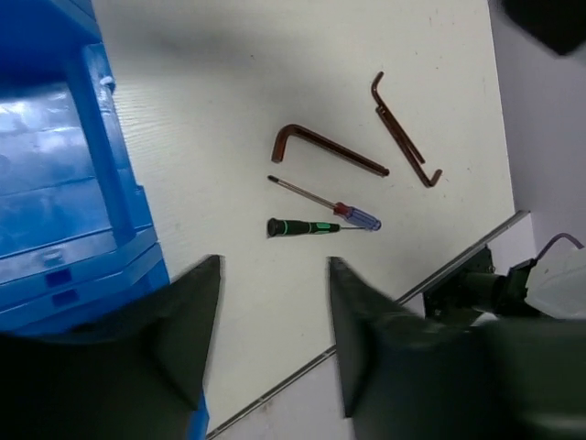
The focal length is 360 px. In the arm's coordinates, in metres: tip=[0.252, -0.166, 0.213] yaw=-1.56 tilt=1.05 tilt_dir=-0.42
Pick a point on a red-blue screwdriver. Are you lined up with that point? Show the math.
Red-blue screwdriver: at (357, 217)
Where the gripper would land, going straight down: (145, 245)
Error right in the image: about 0.247 m
Error up in the image: about 0.030 m
Image right, in the arm's axes = (cos(yaw), sin(yaw)) = (cos(-1.56), sin(-1.56)) = (0.011, -1.000)
Image up, in the arm's axes = (-sin(yaw), cos(yaw)) = (1.000, 0.011)
Move = error right * image right + error up * image up = 0.247 * (0.011, -1.000) + 0.030 * (1.000, 0.011) = (0.033, -0.247) m
New position = tip + move = (0.252, -0.166) + (0.033, -0.247) = (0.285, -0.413) m
Length of the move = sqrt(0.033^2 + (-0.247)^2) = 0.249 m
Lined up (within 0.02 m)? 0.249 >= 0.02, so no
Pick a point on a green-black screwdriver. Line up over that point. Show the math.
Green-black screwdriver: at (277, 228)
Where the gripper would land, going straight down: (145, 245)
Error right in the image: about 0.128 m
Error up in the image: about 0.017 m
Image right, in the arm's axes = (cos(yaw), sin(yaw)) = (cos(-1.56), sin(-1.56)) = (0.011, -1.000)
Image up, in the arm's axes = (-sin(yaw), cos(yaw)) = (1.000, 0.011)
Move = error right * image right + error up * image up = 0.128 * (0.011, -1.000) + 0.017 * (1.000, 0.011) = (0.018, -0.128) m
New position = tip + move = (0.252, -0.166) + (0.018, -0.128) = (0.270, -0.294) m
Length of the move = sqrt(0.018^2 + (-0.128)^2) = 0.129 m
Lined up already (within 0.02 m)? 0.129 >= 0.02, so no
